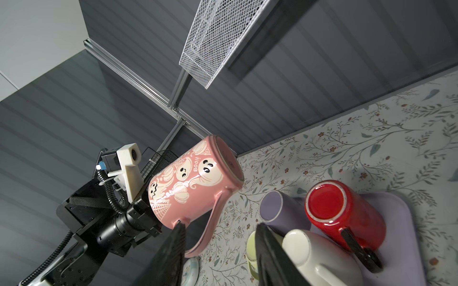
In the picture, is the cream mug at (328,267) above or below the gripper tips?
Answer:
Below
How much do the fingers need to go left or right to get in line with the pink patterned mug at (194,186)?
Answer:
Left by 29 mm
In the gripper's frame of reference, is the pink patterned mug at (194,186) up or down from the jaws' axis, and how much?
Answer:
Down by 43 mm
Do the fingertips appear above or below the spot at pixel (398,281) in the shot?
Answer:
Above
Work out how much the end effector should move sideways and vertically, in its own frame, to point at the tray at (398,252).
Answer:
Right by 257 mm and down by 152 mm
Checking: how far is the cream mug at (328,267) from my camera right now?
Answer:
225 mm
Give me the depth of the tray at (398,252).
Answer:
231 mm
